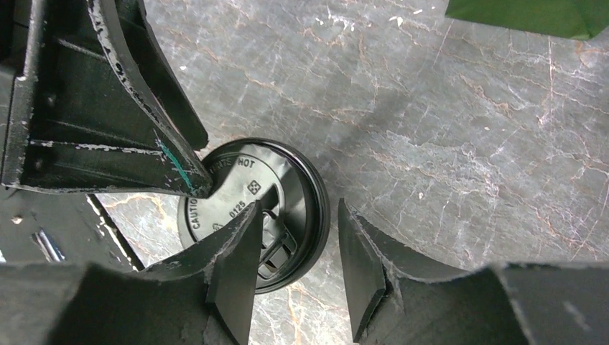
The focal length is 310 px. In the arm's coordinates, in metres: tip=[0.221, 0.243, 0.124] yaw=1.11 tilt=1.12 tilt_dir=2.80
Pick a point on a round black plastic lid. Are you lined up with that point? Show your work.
Round black plastic lid: pixel (261, 172)
Going straight down, the gripper lands at: (304, 210)
Gap right in the picture ~ -0.024 m
Gap up in the picture ~ 0.022 m
Picture right, in the arm's axes = (cos(yaw), sin(yaw)) = (cos(1.11), sin(1.11)) = (0.445, 0.896)
Picture up, in the arm's axes = (-sin(yaw), cos(yaw)) = (-0.896, 0.445)
Move = gap right * picture right + gap up * picture up = -0.024 * (0.445, 0.896) + 0.022 * (-0.896, 0.445) = (-0.030, -0.012) m
Goal = tip + move = (0.221, 0.243) + (-0.030, -0.012) = (0.191, 0.231) m
Distance to move = sqrt((-0.030)**2 + (-0.012)**2) = 0.032 m
Lined up (within 0.02 m)? 0.032 >= 0.02, so no
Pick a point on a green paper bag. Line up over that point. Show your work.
Green paper bag: pixel (563, 18)
Going straight down, the gripper lands at: (304, 210)
Gap right in the picture ~ 0.179 m
Gap up in the picture ~ 0.147 m
Picture right, in the arm's axes = (cos(yaw), sin(yaw)) = (cos(1.11), sin(1.11)) = (0.445, 0.896)
Picture up, in the arm's axes = (-sin(yaw), cos(yaw)) = (-0.896, 0.445)
Move = gap right * picture right + gap up * picture up = 0.179 * (0.445, 0.896) + 0.147 * (-0.896, 0.445) = (-0.052, 0.226) m
Goal = tip + move = (0.221, 0.243) + (-0.052, 0.226) = (0.169, 0.469) m
Distance to move = sqrt((-0.052)**2 + 0.226**2) = 0.232 m
Lined up to begin with (within 0.02 m)? 0.232 >= 0.02, so no
